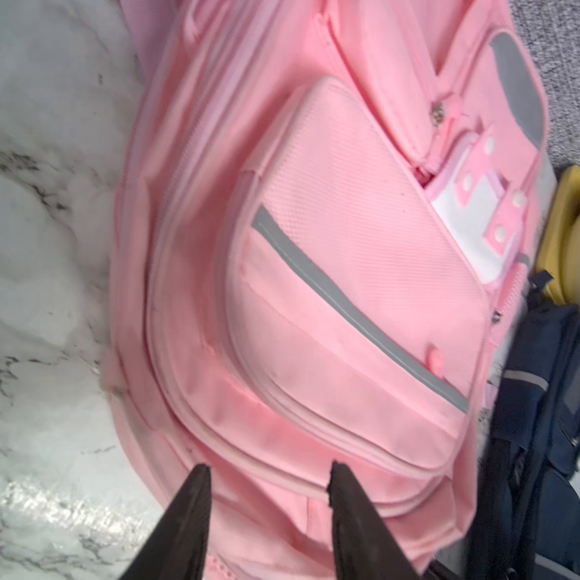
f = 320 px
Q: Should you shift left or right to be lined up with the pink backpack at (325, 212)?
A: right
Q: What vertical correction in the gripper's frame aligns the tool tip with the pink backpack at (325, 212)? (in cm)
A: 5.4 centimetres up
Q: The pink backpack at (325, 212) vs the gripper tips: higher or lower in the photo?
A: higher
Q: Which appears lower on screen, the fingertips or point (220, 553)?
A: point (220, 553)
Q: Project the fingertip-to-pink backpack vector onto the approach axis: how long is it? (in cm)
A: 7.7 centimetres
